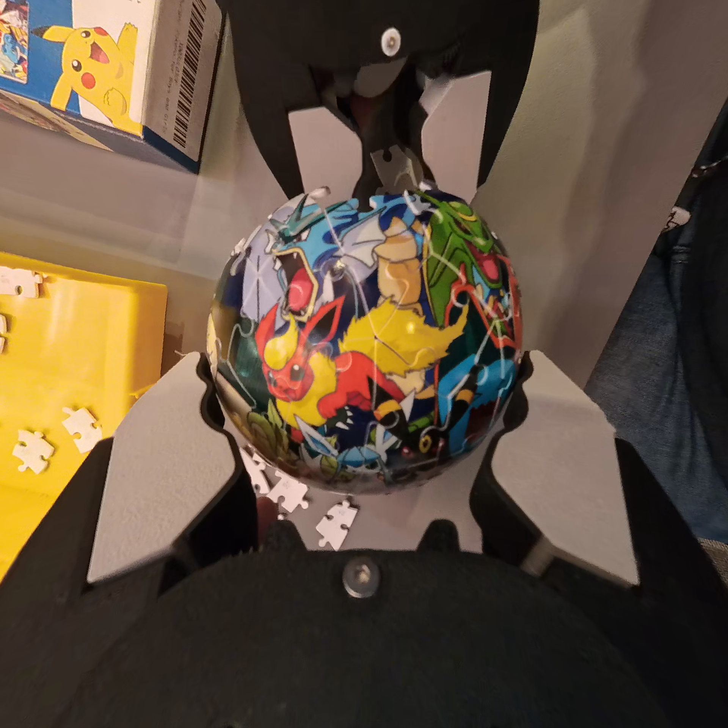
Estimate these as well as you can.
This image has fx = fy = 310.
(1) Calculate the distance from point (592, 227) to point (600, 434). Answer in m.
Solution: 0.164 m.
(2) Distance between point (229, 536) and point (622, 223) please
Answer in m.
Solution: 0.249 m.
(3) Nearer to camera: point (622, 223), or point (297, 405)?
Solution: Point (297, 405).
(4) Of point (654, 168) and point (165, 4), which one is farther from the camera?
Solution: Point (654, 168).
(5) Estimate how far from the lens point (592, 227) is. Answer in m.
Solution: 0.184 m.
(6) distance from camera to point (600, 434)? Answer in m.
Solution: 0.079 m.
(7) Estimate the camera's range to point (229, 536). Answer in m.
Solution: 0.069 m.
